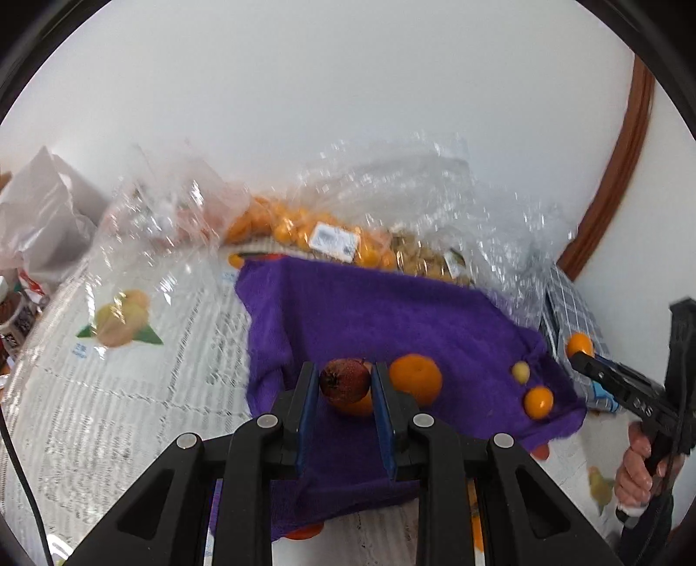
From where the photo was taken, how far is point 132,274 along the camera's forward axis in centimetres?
18.4

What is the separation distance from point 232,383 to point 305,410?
11.2cm

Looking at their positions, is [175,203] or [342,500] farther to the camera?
[175,203]

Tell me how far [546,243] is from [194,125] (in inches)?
20.75

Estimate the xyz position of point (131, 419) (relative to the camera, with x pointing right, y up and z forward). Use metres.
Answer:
(-0.139, -0.077, 0.120)

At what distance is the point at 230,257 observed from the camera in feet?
0.91

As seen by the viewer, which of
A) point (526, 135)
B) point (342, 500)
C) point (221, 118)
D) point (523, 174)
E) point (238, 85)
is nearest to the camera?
point (342, 500)

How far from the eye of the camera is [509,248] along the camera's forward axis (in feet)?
1.09

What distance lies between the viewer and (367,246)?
0.33m

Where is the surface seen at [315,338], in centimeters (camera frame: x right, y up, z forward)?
(-2.5, -3.2, 22.5)

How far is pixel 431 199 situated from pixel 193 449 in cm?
39.9

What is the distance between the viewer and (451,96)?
0.972ft

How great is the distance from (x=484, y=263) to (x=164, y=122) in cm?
51.9

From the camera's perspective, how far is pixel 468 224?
348 millimetres

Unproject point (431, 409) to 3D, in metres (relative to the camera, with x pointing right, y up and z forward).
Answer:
(0.071, -0.088, 0.198)

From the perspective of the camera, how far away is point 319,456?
5.81 inches

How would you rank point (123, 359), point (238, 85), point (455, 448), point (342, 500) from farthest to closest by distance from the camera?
point (238, 85) → point (123, 359) → point (342, 500) → point (455, 448)

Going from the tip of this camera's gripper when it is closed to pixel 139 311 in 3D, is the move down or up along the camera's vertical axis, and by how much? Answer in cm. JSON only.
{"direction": "up", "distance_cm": 2.6}

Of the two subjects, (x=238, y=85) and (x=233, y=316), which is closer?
(x=233, y=316)

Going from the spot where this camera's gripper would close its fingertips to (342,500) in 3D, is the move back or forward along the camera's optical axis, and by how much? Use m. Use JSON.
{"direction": "back", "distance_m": 0.026}

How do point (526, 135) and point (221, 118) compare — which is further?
point (526, 135)

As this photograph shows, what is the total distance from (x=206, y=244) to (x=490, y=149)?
1.523ft

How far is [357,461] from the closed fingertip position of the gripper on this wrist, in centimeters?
7.2

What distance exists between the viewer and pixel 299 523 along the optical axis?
0.10 metres

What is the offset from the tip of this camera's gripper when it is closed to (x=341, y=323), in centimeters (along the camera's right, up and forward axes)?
(-0.3, 1.5, 11.8)

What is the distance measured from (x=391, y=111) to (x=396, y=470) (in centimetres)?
41.4

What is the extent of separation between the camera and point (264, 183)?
13.84 inches
